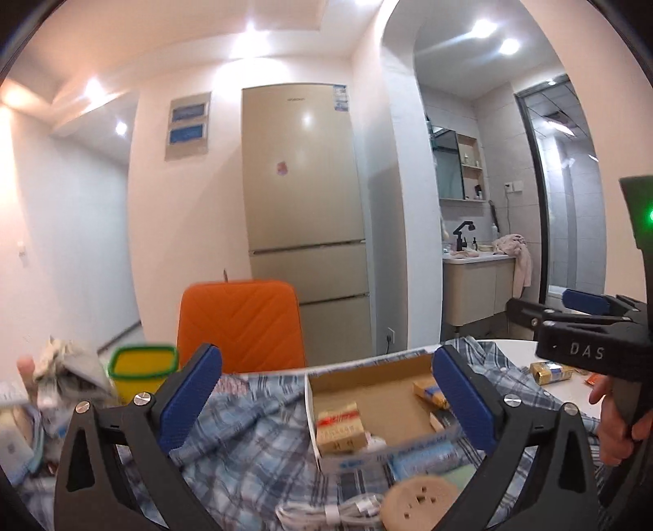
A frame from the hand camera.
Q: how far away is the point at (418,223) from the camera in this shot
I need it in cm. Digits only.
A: 125.2
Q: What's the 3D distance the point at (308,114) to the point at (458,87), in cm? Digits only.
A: 165.6
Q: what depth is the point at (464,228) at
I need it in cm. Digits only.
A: 168.1
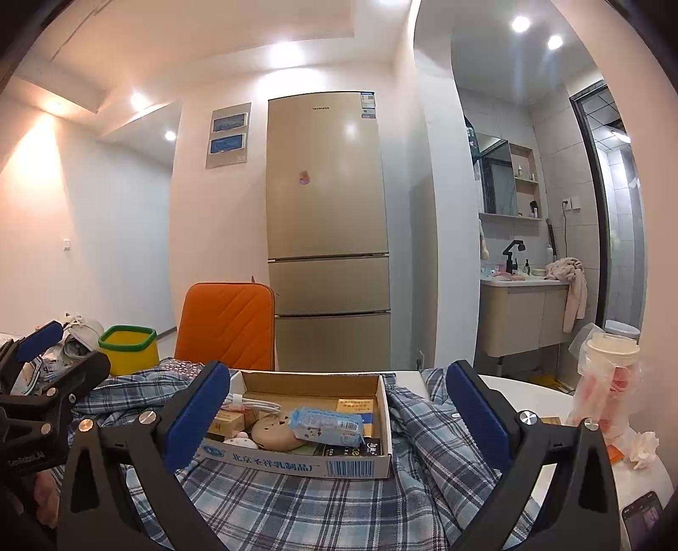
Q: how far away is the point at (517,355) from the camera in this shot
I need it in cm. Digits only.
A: 162.3
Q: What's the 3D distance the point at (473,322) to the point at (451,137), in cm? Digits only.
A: 95.9
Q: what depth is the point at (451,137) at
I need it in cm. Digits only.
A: 109.3
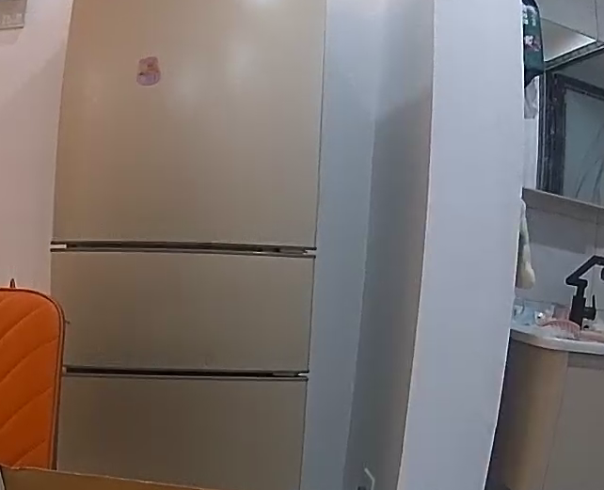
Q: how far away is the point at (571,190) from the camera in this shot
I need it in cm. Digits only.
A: 177.8
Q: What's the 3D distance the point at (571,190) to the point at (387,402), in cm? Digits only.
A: 98.4
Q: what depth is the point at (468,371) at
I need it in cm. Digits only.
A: 127.2
